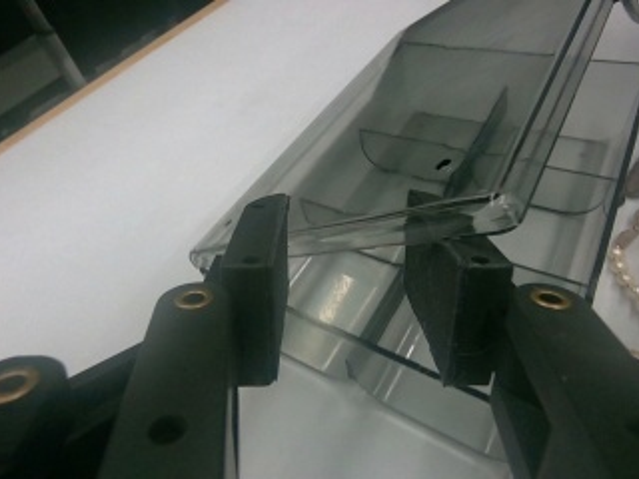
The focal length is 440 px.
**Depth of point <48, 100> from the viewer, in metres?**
1.639 m

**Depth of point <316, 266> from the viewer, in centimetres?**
20.6 cm

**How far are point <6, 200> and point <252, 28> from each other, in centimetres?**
27.3 cm

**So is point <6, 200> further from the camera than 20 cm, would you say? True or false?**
true

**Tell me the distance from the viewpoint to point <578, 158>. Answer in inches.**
8.7 in

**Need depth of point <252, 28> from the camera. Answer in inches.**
17.1 in

